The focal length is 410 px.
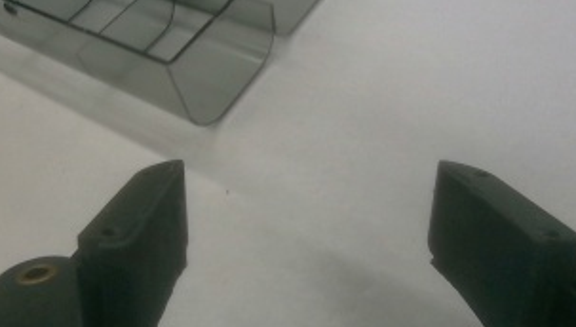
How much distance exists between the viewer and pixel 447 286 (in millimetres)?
136

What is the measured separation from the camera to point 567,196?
0.148 meters

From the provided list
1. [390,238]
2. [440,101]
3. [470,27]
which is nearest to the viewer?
[390,238]

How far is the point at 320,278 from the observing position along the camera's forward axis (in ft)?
0.459

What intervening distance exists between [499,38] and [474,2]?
0.026 metres

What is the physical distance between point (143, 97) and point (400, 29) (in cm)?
12.3

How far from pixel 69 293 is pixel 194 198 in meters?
0.101

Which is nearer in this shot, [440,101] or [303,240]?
[303,240]

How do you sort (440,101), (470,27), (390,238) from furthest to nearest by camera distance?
(470,27), (440,101), (390,238)

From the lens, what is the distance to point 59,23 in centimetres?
15.1

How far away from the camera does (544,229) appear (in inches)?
2.75

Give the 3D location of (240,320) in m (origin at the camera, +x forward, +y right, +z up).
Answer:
(0.135, -0.016, -0.051)

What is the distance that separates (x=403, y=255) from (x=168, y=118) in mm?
113

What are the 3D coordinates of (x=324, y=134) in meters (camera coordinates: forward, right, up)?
(0.170, 0.015, 0.012)

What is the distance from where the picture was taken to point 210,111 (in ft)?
0.548

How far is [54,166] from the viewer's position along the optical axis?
6.83 inches

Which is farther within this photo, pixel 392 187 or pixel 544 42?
pixel 544 42

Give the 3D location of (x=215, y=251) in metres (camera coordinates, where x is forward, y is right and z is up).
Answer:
(0.148, -0.026, -0.032)

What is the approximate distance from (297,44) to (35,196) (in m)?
0.134

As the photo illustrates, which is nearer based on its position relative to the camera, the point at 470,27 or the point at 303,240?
the point at 303,240

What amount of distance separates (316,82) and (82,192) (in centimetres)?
11.0

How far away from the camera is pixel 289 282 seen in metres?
0.140

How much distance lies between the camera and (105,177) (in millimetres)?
168
